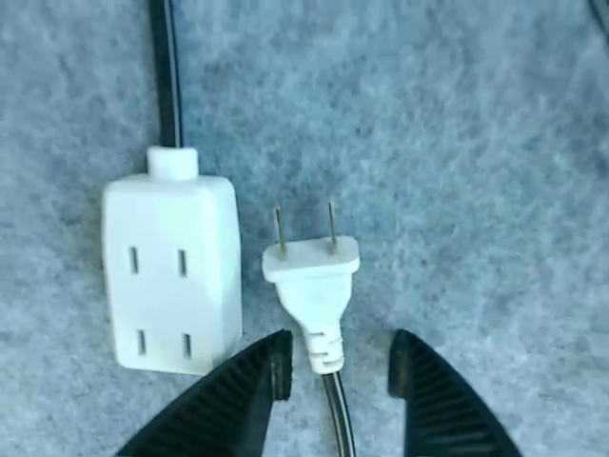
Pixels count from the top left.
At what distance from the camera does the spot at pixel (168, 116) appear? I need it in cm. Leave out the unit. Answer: 11.6
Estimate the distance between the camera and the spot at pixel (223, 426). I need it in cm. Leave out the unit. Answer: 8.8
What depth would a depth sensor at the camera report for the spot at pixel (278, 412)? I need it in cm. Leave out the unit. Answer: 14.9
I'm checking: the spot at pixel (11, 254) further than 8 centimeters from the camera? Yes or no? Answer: Yes
